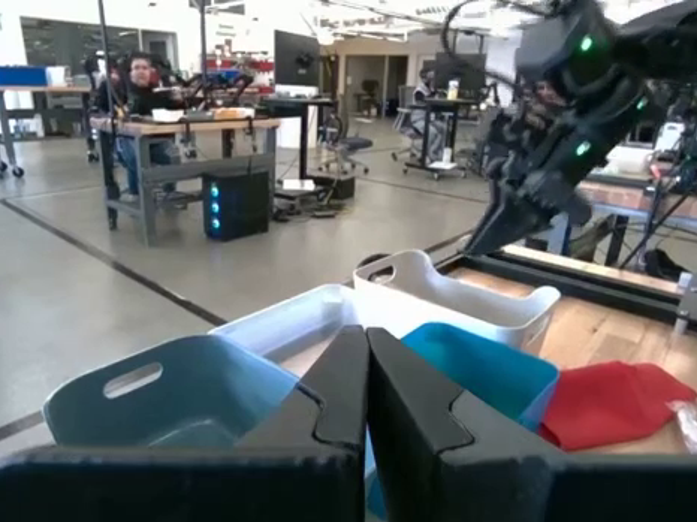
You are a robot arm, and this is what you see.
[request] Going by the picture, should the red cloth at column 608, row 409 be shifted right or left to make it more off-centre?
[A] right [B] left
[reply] [A]
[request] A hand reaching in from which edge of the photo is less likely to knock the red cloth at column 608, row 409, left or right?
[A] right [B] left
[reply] [B]
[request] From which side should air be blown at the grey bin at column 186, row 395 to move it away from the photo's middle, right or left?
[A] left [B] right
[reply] [B]
